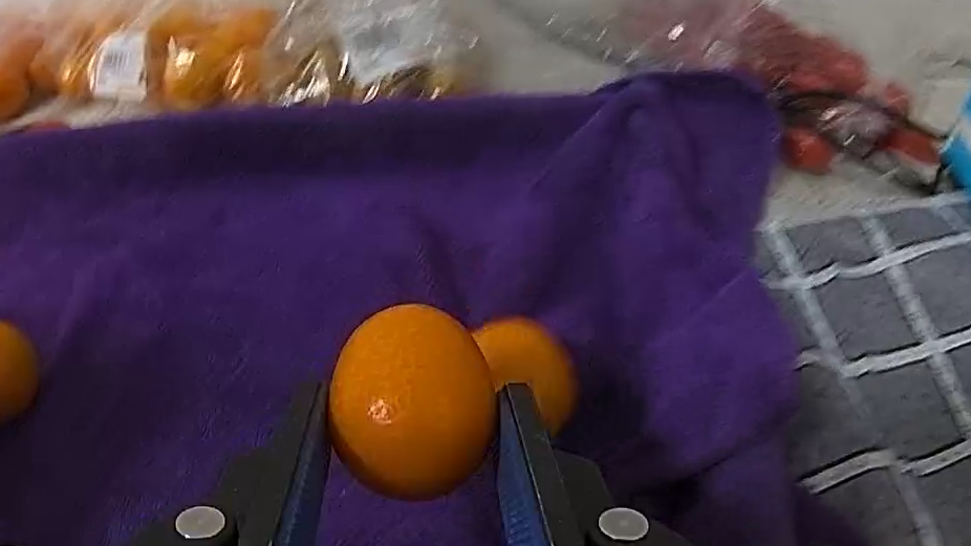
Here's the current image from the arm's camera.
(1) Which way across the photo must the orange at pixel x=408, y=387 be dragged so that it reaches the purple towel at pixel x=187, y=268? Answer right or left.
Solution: left
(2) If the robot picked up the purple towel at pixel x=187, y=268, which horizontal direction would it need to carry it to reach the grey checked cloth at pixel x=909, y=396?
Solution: right
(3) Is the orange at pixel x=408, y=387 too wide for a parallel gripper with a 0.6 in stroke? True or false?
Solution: True
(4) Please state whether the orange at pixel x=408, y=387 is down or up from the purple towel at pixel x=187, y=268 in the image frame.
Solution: down
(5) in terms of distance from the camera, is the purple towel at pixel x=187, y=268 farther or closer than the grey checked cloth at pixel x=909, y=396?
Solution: farther
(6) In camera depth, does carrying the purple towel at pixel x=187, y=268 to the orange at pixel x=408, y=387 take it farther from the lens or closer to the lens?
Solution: closer
